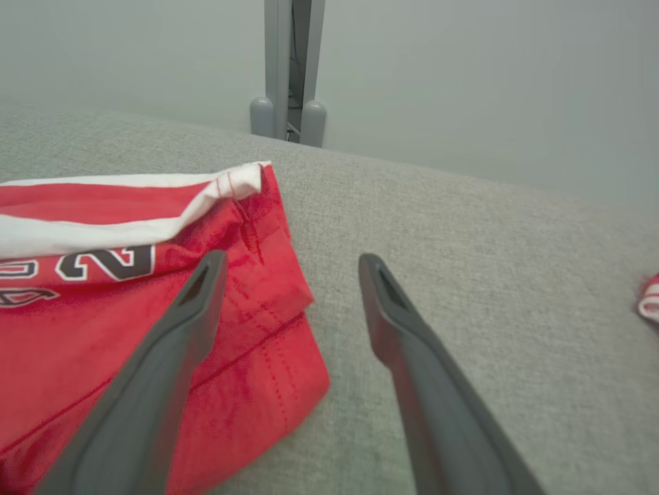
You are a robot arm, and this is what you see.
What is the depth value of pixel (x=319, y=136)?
56.6 centimetres
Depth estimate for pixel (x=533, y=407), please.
12.5 centimetres
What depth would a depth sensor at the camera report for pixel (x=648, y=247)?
20.8 centimetres
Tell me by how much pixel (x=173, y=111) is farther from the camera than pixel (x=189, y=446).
46.1 centimetres
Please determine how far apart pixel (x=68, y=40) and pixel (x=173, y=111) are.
19.2 centimetres
